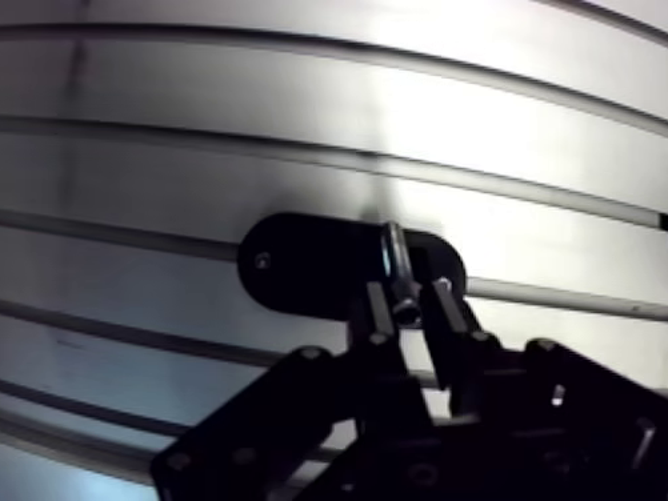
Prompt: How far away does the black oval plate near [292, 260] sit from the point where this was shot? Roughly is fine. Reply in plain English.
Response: Its depth is about 221 millimeters.

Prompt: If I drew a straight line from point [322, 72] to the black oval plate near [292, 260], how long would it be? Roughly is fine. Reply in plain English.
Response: approx 86 millimeters

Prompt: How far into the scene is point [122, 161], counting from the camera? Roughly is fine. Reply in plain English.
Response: Close to 228 millimeters.

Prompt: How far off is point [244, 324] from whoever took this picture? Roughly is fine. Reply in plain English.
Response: About 241 millimeters.

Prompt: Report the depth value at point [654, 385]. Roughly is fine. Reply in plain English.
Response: It's roughly 253 millimeters from the lens.

